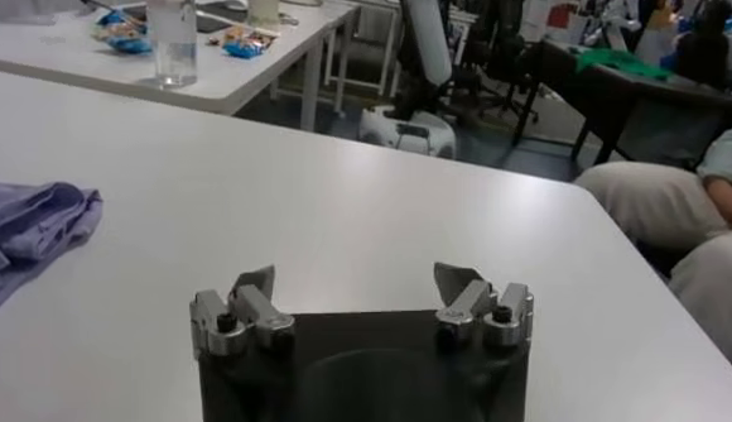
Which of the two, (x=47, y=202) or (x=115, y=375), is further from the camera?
(x=47, y=202)

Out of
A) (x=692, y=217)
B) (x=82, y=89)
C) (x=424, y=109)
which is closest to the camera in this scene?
(x=82, y=89)

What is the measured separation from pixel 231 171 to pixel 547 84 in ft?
8.69

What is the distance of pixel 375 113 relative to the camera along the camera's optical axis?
244.1 cm

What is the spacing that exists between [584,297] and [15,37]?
3.558ft

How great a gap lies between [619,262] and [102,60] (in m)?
0.91

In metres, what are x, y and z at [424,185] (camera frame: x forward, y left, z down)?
(0.545, -0.076, -0.034)

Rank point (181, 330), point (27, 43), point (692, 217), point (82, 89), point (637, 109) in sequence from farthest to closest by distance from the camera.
point (637, 109) → point (692, 217) → point (27, 43) → point (82, 89) → point (181, 330)

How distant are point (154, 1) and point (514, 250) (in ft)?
2.19

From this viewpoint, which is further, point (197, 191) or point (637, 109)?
point (637, 109)

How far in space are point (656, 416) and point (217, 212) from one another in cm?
40.2

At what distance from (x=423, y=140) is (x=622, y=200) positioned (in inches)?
47.97

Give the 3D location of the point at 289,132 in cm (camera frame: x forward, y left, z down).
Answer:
(62.3, 11.4, -11.7)

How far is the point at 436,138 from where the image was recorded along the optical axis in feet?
7.65

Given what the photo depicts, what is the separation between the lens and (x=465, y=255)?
16.59 inches

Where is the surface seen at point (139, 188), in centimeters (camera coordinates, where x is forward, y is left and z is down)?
(43.2, 23.5, -2.3)

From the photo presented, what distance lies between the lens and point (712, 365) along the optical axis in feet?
1.12

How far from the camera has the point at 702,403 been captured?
30.7cm

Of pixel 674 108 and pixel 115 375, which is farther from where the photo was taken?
pixel 674 108

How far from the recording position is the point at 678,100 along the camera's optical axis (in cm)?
190.3

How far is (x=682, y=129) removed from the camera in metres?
2.02

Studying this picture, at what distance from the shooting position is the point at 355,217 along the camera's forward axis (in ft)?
1.47

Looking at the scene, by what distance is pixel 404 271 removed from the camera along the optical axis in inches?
15.21
